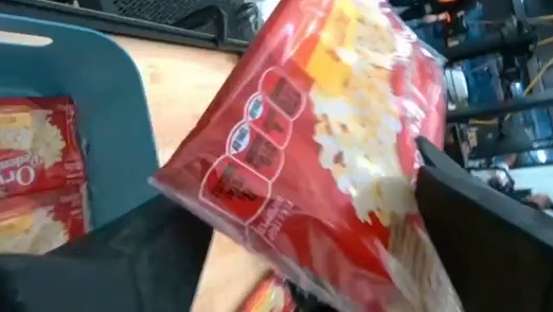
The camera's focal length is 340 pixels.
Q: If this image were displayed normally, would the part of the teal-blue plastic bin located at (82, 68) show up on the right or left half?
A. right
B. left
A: B.
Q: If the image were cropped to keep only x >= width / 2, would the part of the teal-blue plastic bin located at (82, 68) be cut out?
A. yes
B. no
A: A.
